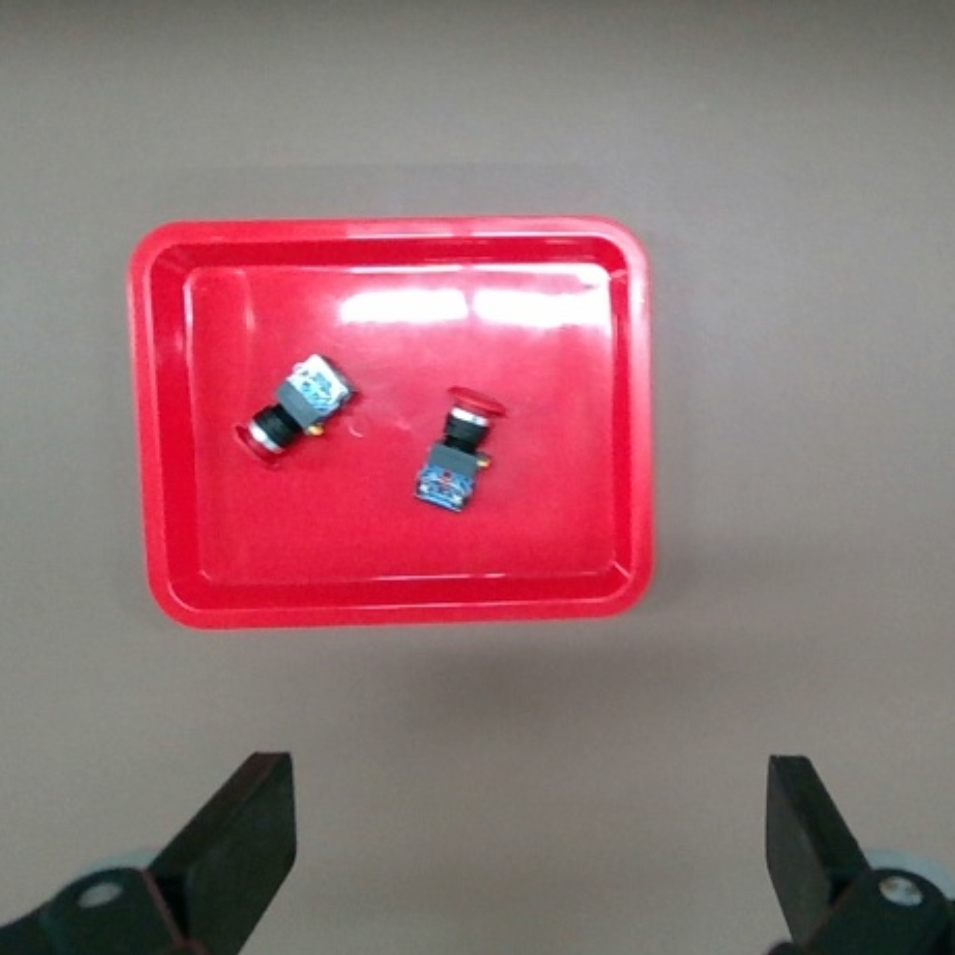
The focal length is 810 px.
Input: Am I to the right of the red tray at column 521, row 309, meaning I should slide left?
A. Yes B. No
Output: A
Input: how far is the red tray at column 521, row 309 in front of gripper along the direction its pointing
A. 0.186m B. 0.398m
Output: B
